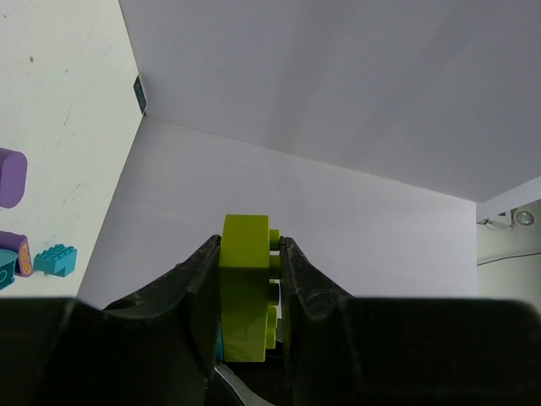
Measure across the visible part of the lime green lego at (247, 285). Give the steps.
Physical span ≈ 6.8 cm
Opposite edges: (245, 361), (250, 215)
Span in pixels = √((250 − 245)² + (361 − 215)²) = 146 px
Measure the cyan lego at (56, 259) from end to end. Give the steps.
Physical span ≈ 6.1 cm
Opposite edges: (36, 255), (75, 263)
Span in pixels = √((75 − 36)² + (263 − 255)²) = 40 px
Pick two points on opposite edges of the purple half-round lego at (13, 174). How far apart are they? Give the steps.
Physical span ≈ 6.3 cm
Opposite edges: (13, 150), (13, 206)
Span in pixels = 206 − 150 = 56 px
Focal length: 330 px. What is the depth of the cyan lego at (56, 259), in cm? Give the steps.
Distance from the camera = focal length × physical span / span in pixels = 330 × 6.1 / 40 = 50.3 cm
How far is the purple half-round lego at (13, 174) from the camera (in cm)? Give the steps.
Distance from the camera = focal length × physical span / span in pixels = 330 × 6.3 / 56 = 37.1 cm
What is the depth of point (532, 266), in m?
1.74
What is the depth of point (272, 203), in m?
0.85
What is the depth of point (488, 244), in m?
1.73
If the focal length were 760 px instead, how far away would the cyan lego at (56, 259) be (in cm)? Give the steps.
Distance from the camera = focal length × physical span / span in pixels = 760 × 6.1 / 40 = 115.9 cm
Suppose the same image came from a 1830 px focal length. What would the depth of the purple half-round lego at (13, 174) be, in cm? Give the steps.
Distance from the camera = focal length × physical span / span in pixels = 1830 × 6.3 / 56 = 205.9 cm
